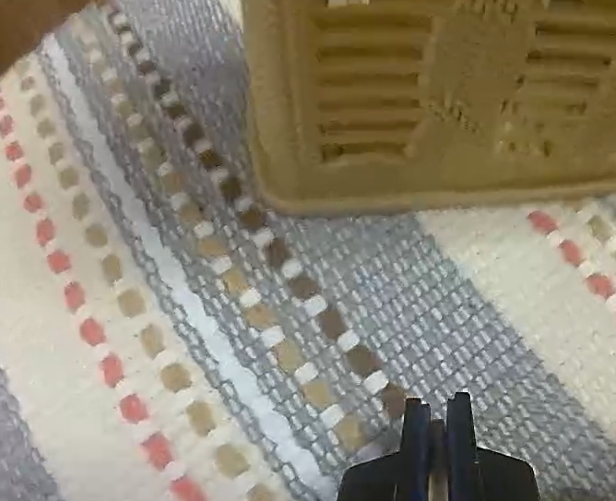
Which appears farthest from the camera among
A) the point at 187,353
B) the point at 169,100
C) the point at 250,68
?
the point at 169,100

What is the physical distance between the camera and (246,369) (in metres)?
0.143

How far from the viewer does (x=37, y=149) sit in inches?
7.10

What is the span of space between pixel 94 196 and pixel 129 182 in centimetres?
1.2

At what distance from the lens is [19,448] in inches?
5.33

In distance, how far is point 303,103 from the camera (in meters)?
0.125

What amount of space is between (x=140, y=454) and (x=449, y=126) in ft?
0.369

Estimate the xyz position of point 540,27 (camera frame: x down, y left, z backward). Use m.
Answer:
(-0.047, -0.046, -0.103)

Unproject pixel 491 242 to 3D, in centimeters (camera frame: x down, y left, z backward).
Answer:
(-0.3, -5.2, -15.6)

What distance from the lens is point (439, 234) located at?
0.158 m

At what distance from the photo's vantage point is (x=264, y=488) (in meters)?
0.129

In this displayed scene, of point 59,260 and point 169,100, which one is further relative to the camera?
point 169,100

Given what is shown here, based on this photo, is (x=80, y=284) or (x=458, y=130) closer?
(x=458, y=130)

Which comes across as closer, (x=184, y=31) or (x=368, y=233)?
(x=368, y=233)

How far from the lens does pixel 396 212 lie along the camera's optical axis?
161mm

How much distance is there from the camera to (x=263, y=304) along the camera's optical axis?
0.495 ft

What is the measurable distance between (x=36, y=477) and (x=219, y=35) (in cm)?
15.8

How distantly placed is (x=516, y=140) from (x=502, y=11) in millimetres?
46

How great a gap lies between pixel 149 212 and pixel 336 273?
0.195 feet

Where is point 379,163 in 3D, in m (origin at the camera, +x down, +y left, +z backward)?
(-0.023, -0.018, -0.145)

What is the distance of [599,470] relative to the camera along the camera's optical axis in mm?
124

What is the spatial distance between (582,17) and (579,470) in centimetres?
11.0

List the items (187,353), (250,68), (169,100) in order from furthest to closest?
(169,100) > (187,353) > (250,68)
